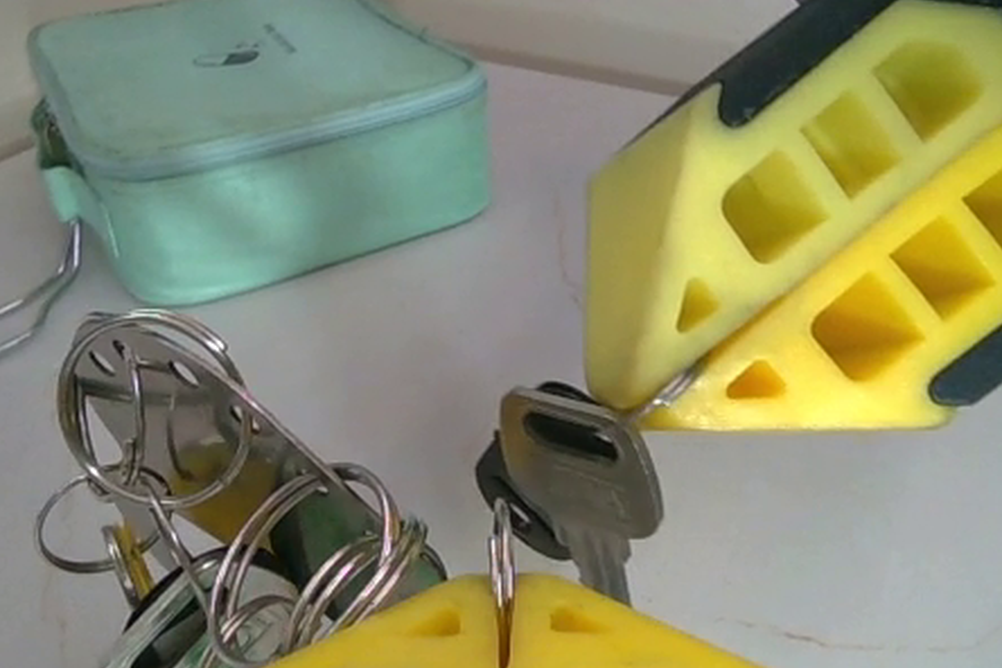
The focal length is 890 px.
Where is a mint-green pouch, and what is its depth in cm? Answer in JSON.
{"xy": [253, 136], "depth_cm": 43.5}
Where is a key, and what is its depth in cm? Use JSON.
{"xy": [578, 463], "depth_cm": 11.6}
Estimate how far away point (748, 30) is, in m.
0.710
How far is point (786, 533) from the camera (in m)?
0.338
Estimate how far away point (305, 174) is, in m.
0.457
